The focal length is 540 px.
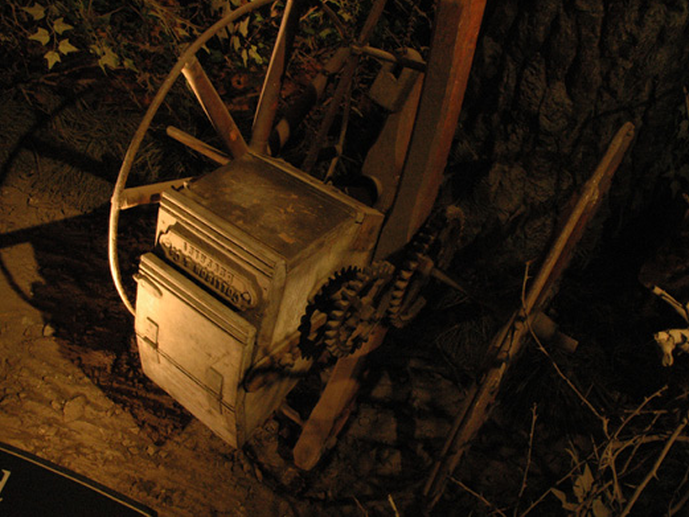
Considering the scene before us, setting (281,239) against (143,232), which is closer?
(281,239)

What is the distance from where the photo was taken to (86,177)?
4105 mm

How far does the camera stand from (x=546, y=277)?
5.60 feet

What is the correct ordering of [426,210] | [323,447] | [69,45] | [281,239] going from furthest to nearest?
[69,45] → [323,447] → [426,210] → [281,239]

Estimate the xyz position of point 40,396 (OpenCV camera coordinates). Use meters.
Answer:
(-1.63, 0.74, 2.88)

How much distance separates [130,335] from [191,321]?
1.61m

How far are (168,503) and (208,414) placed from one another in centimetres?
83

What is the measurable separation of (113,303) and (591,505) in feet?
9.59

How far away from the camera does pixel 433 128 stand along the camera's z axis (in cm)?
194

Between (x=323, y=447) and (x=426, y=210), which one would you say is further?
(x=323, y=447)

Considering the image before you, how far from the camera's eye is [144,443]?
2.84 metres

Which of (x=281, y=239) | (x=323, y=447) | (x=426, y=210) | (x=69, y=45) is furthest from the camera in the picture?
(x=69, y=45)

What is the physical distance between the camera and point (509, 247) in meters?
3.31

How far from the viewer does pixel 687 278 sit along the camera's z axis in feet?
10.2

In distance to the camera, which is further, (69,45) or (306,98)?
(69,45)

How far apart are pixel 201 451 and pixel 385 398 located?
1104 mm

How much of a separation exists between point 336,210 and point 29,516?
1475 millimetres

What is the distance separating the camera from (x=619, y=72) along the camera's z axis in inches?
103

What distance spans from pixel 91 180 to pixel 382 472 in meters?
3.01

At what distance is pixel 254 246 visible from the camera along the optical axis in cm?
174

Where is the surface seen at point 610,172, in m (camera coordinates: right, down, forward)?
(0.85, -0.27, 1.71)

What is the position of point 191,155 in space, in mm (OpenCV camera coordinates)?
(-1203, -810, 4206)

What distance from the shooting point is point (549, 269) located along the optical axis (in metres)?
1.65
